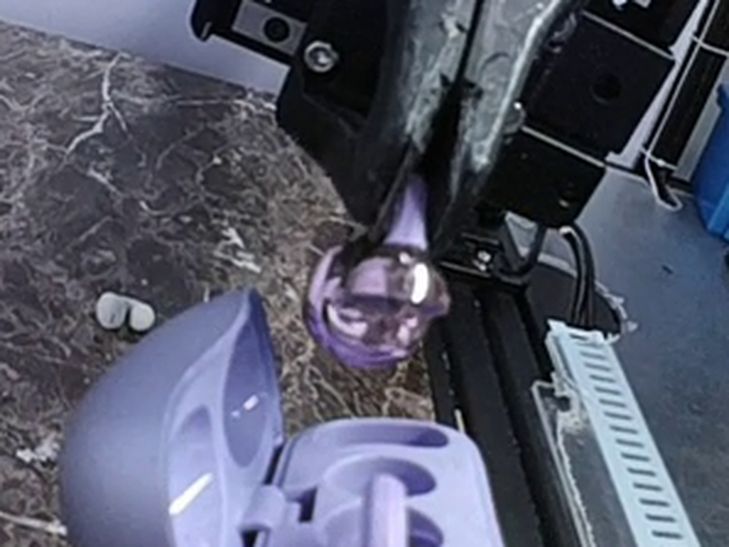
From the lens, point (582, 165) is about 18.0 cm away.
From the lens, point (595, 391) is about 46.0 cm away.
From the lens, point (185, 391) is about 8.0 cm away.
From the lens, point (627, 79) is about 17.2 cm away.
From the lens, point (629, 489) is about 39.4 cm away.
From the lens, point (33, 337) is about 35.4 cm away.
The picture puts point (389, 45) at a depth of 11.2 cm.
